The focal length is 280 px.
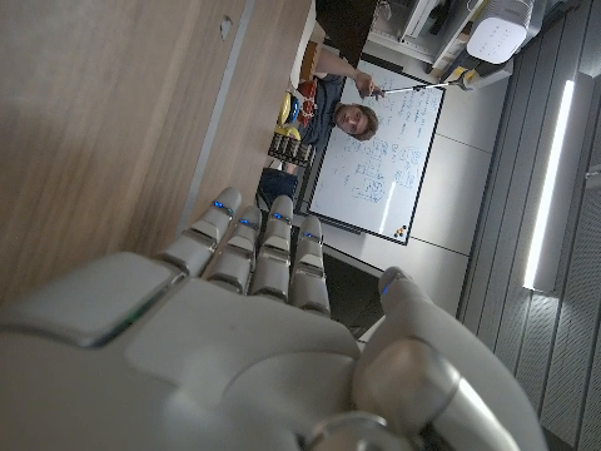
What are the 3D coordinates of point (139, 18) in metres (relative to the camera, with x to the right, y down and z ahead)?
(-0.079, -0.095, 0.148)

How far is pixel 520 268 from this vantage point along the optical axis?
1726 millimetres

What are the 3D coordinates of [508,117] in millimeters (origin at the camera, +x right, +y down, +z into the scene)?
(1745, -835, 2194)

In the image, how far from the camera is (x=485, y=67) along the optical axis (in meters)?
2.149

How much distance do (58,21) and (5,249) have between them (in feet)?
0.268

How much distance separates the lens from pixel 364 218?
2.053m

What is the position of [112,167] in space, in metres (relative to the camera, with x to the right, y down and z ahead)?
(-0.099, -0.028, 0.157)

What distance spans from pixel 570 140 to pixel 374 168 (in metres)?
1.174

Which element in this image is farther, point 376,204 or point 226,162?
point 376,204

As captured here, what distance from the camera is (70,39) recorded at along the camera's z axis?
0.118m

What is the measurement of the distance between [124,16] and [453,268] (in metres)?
2.498

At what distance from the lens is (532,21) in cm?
182.1

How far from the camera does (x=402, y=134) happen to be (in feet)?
6.862

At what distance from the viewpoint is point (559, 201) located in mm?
1521

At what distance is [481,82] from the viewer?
87.26 inches

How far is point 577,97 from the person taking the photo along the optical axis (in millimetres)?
1553

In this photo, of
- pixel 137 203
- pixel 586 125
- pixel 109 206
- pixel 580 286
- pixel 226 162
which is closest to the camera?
pixel 109 206

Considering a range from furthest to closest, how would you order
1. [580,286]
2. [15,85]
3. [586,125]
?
[586,125]
[580,286]
[15,85]

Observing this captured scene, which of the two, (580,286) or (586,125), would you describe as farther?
(586,125)

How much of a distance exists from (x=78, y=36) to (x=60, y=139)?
0.126 feet

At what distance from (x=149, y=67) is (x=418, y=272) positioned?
231.7 cm

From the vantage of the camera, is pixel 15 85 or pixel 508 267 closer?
pixel 15 85

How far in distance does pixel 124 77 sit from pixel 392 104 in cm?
225.3
